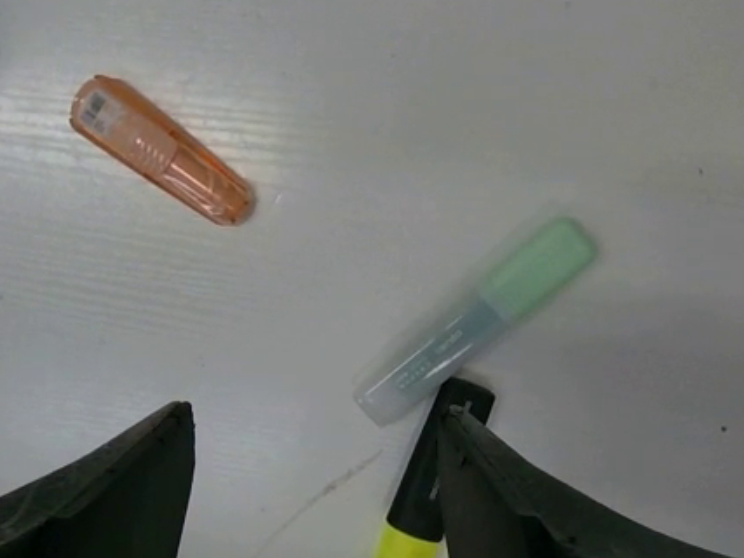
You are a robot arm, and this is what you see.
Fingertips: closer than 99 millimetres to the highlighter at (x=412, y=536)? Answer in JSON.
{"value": false}

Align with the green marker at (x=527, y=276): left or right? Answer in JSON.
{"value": "right"}

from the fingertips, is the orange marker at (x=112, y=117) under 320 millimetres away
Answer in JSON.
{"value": true}

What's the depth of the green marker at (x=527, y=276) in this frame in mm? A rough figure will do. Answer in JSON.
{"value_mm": 280}

